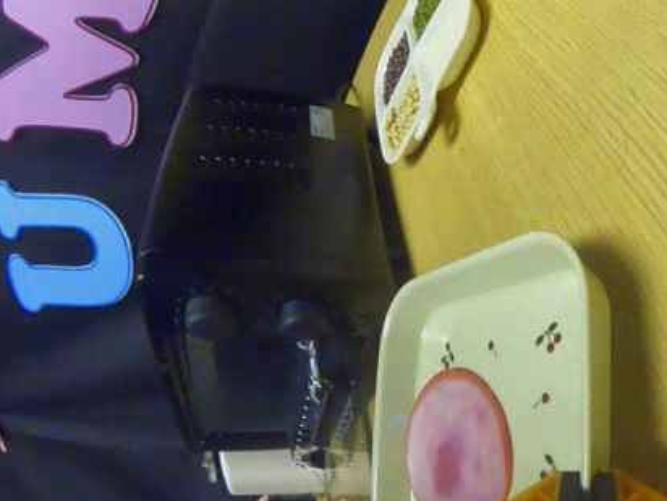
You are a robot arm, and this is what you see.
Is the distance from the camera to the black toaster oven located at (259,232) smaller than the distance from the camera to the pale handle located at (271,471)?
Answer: Yes.
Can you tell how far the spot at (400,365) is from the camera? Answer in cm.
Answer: About 28 centimetres.
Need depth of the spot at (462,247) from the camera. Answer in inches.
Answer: 12 inches from the camera.
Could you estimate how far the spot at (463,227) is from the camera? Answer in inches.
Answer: 12 inches from the camera.
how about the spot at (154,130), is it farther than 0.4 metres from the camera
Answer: Yes.
